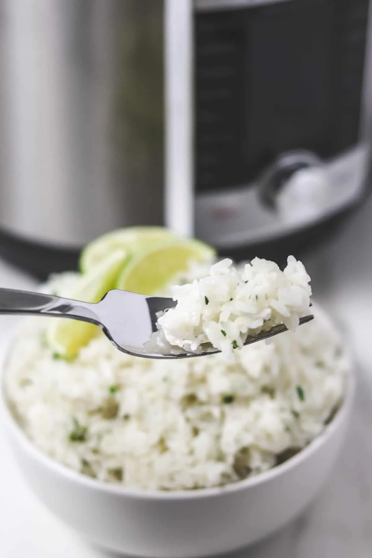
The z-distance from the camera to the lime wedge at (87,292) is 43.3 centimeters.
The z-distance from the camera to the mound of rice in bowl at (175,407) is 40.5 centimeters.
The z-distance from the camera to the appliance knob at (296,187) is 53.5 centimeters.
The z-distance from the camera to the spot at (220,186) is 53.0 centimeters.
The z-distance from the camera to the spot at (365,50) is 54.0 centimeters.
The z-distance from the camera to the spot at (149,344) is 34.0 centimeters.
